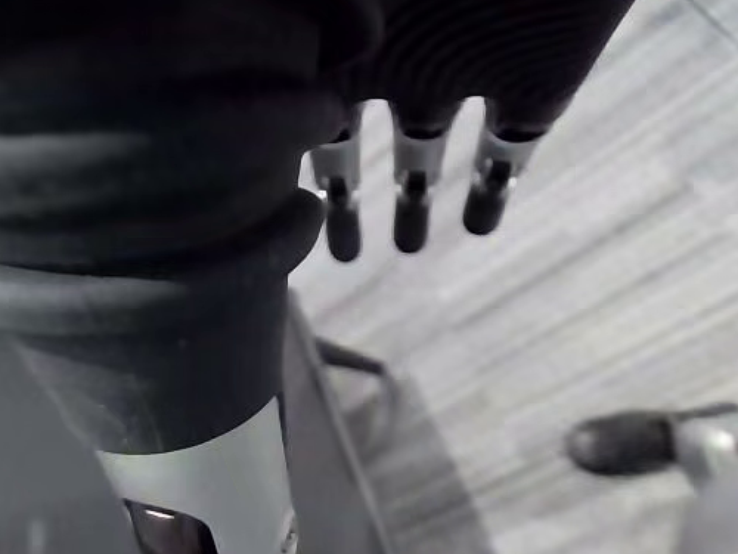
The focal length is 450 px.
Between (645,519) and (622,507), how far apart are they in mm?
25

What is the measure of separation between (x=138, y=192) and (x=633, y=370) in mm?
569

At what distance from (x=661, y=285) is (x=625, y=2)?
0.524m

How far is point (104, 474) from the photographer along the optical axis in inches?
9.75

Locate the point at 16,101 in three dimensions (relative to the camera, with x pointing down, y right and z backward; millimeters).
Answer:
(-15, -31, -41)

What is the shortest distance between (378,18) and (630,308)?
1.825 ft

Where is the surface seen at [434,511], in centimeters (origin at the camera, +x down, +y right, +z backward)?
(31.3, 8.7, -57.4)

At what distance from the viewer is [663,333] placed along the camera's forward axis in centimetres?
49.0

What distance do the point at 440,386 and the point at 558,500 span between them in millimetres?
200

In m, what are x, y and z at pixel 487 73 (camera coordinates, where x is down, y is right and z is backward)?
(-0.037, 0.022, -0.082)

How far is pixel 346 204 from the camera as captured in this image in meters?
0.149

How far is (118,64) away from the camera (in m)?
0.041

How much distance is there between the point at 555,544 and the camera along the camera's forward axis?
0.494m

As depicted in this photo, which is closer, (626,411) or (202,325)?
(202,325)

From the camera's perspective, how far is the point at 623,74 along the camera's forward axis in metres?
0.580

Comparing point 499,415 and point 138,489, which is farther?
point 499,415

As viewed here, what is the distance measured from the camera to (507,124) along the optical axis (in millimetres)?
103

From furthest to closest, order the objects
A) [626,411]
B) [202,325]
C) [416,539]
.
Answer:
[416,539], [626,411], [202,325]

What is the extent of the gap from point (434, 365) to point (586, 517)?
259 mm

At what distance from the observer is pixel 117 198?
0.048m

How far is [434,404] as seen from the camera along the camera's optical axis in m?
0.608

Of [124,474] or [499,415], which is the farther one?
[499,415]

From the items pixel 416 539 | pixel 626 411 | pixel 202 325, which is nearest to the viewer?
pixel 202 325
